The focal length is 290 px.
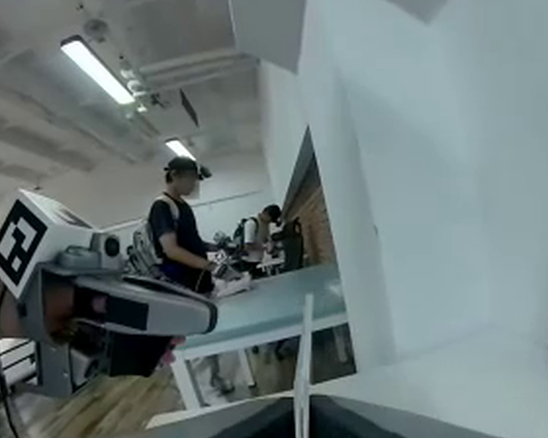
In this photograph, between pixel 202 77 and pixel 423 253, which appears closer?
pixel 423 253

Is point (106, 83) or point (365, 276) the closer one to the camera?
point (365, 276)

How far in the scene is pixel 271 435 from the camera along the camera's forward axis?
0.255 ft

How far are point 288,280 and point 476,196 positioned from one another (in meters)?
1.231

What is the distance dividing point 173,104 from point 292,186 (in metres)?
1.953

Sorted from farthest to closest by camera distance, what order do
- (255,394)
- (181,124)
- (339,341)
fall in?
(181,124) > (339,341) > (255,394)

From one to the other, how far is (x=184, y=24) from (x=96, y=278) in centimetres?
291.3

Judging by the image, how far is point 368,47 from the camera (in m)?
0.456

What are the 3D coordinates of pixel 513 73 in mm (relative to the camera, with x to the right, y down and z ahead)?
(304, -201, 300)

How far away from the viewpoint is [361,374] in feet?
1.300

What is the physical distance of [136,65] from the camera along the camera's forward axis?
2.829 meters

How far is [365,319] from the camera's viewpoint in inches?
23.42

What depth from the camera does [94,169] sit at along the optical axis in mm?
5260

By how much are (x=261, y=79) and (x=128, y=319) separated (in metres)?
3.108

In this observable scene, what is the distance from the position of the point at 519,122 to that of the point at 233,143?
17.145 ft

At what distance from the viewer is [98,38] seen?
215.5 cm

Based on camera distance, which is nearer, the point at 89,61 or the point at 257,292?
the point at 257,292

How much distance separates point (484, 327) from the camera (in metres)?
0.407

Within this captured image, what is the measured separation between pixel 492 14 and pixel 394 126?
219 millimetres

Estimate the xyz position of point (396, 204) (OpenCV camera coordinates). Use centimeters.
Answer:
(18.7, -2.5, 43.3)

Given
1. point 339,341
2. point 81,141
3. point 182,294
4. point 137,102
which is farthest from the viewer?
point 81,141

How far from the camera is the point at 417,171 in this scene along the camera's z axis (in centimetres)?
43.6

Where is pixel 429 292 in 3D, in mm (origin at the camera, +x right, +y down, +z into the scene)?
(245, 113, 419)
